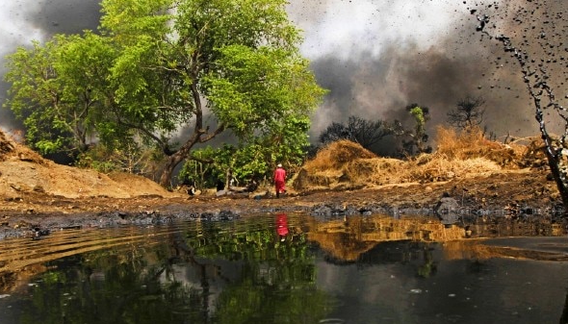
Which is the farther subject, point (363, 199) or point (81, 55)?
point (81, 55)

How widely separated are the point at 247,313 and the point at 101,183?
20.4 meters

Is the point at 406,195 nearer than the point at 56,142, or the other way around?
the point at 406,195

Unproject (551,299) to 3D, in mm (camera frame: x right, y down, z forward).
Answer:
(1797, 926, 3459)

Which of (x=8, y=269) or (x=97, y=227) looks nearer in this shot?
(x=8, y=269)

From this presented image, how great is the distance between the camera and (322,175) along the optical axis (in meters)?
23.1

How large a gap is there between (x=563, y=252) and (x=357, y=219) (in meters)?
5.61

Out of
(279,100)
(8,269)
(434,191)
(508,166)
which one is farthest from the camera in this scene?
(279,100)

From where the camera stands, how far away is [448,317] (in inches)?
124

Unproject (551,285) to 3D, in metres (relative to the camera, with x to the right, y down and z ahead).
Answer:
(2.01, 0.93, 3.87)

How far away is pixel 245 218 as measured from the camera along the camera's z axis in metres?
12.5

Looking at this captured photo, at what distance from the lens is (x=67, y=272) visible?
5403 mm

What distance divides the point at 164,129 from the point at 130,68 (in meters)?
5.11

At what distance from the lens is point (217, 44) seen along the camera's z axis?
97.4 ft

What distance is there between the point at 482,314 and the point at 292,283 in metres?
1.62

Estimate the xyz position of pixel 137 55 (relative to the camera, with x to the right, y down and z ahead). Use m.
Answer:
(-7.60, -5.53, 26.92)

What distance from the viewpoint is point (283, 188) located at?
21.8 meters

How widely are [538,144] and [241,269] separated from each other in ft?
51.7

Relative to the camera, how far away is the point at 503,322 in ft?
9.91

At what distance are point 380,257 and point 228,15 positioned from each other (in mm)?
26088

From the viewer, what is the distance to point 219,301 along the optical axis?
12.4 feet

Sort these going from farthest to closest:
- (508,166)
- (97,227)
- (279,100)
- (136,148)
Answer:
(136,148), (279,100), (508,166), (97,227)

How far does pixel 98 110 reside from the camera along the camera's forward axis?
107 ft
